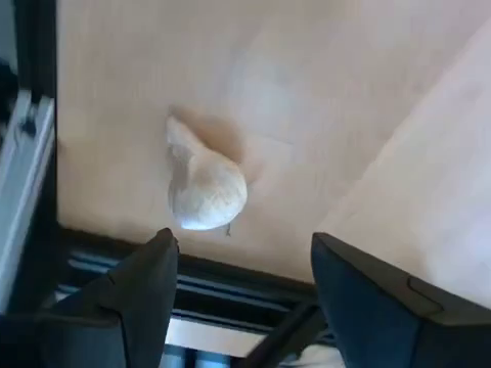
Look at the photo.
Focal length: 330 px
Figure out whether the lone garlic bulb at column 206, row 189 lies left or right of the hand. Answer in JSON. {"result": "left"}
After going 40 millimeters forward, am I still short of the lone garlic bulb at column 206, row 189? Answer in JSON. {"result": true}
